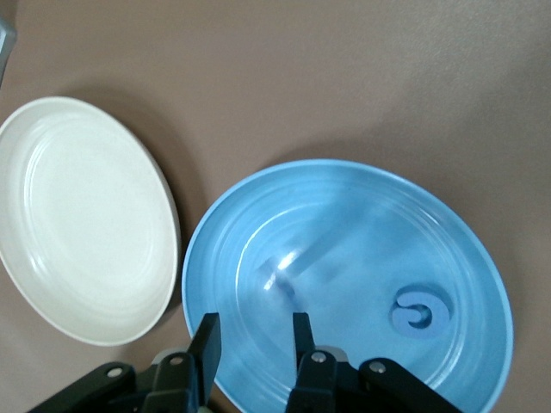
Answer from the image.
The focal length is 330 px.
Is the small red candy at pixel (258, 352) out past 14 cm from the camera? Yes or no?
I can't spot any small red candy.
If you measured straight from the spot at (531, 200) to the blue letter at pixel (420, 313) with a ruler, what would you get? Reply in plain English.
Taking depth into account, the spot at (531, 200) and the blue letter at pixel (420, 313) are 8.7 cm apart.
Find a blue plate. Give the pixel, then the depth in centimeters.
(361, 207), 19.9 cm
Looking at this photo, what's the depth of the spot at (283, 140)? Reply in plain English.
The camera is separated from the spot at (283, 140) by 21.8 cm.
